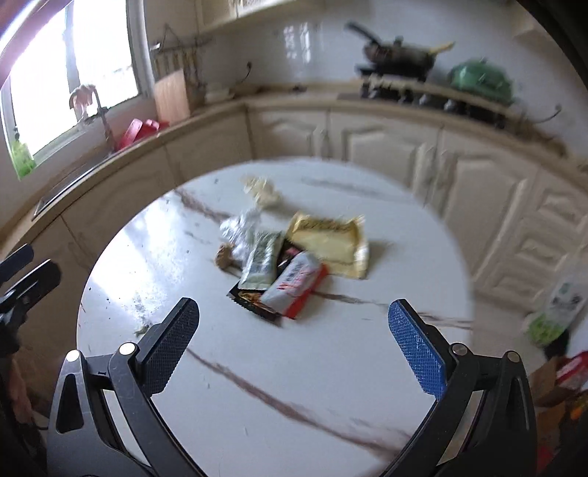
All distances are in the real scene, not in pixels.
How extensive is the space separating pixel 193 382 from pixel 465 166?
89.2cm

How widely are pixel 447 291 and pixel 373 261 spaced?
0.097 m

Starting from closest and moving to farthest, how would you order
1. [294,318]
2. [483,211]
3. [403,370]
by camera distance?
[403,370] < [294,318] < [483,211]

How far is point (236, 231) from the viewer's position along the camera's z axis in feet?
0.940

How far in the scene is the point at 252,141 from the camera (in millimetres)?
1037

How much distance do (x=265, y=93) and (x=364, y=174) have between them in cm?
114.2

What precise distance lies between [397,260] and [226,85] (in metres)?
1.648

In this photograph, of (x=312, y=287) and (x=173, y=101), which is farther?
(x=173, y=101)

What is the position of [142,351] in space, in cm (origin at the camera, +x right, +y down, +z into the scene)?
(-5.5, 4.2, 6.2)

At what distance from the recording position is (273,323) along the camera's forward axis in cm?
20.8

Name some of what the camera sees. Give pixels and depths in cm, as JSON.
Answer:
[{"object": "brown crumb ball", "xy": [224, 257], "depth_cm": 26.7}, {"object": "pale yellow wrapper", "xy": [263, 190], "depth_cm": 34.6}, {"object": "gold packet", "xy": [330, 237], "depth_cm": 27.5}, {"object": "round white marble table", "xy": [294, 385], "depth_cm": 15.8}, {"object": "red-and-white wrapper", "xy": [294, 286], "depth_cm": 21.8}, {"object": "green sachet", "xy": [261, 260], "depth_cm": 24.7}]

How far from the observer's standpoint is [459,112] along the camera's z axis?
56.1 cm

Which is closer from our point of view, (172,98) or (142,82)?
(172,98)

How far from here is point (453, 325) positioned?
16.9cm

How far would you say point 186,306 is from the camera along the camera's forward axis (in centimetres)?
9.2

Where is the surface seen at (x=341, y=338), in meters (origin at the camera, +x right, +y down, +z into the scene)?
(0.045, 0.092, 0.188)

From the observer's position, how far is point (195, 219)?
359mm

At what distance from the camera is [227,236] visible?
1.022ft
